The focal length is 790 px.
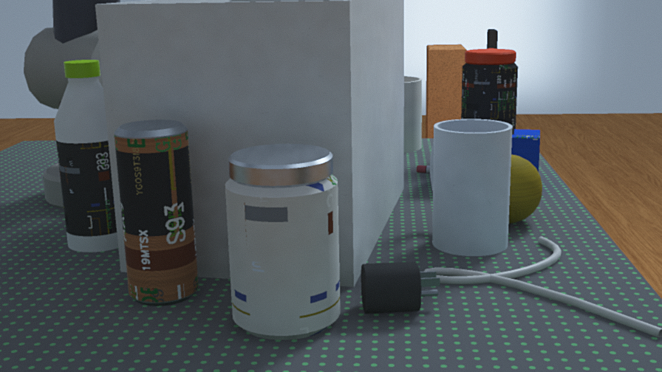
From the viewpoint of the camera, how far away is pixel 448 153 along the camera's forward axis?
0.669m

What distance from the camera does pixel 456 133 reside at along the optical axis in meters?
0.660

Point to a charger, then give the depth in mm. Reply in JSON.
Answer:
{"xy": [395, 286], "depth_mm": 557}

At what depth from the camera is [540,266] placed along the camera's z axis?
64.2 cm

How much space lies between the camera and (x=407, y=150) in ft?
3.560

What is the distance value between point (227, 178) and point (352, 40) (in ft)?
0.479

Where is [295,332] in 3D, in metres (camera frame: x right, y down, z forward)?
(-0.023, 0.098, 0.525)

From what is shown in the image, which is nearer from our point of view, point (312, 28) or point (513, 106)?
point (312, 28)

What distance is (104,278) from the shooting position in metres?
0.649

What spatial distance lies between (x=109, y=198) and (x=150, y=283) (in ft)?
0.504

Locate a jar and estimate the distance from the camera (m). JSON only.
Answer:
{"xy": [283, 240], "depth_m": 0.507}

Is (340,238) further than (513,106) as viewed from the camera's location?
No

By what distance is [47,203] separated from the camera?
2.870 ft

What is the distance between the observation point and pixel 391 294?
0.558m

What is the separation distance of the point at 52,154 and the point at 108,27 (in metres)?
0.565

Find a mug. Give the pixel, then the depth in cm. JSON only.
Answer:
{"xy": [471, 186], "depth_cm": 66.6}

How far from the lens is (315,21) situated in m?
0.573

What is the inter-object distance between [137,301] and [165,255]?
0.046 meters

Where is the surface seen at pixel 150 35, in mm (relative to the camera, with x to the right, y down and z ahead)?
(-138, -116, 604)

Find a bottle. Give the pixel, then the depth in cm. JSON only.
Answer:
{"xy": [85, 160], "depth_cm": 69.2}

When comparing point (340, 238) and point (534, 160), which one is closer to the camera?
point (340, 238)
